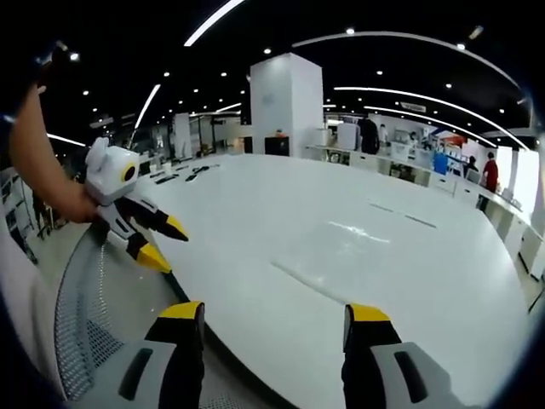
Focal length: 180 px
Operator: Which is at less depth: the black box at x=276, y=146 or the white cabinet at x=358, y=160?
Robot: The white cabinet
